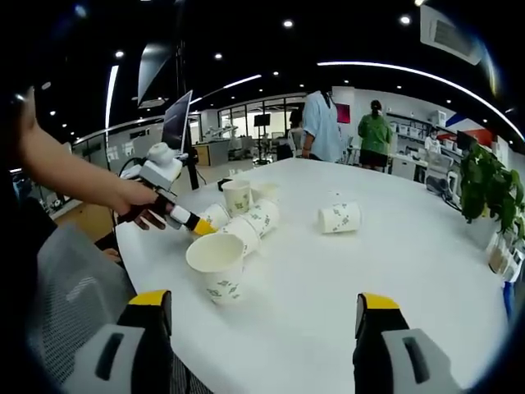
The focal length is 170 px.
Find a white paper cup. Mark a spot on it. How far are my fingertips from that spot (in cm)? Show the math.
Where the fingertips would meet: pixel (277, 282), depth: about 12.8 cm
White paper cup: pixel (239, 227), depth: about 27.8 cm
Forward = object depth - fingertip depth = 27.8 - 12.8 = 15.0 cm
Right of the fingertips: about -4.9 cm
Down from the fingertips: about -3.0 cm
Total distance = sqrt(forward^2 + right^2 + down^2) = sqrt(15.0^2 + (-4.9)^2 + (-3.0)^2) = 16.1 cm
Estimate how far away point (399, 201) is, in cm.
49.6
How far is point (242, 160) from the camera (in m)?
5.223
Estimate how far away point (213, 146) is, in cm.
458.0
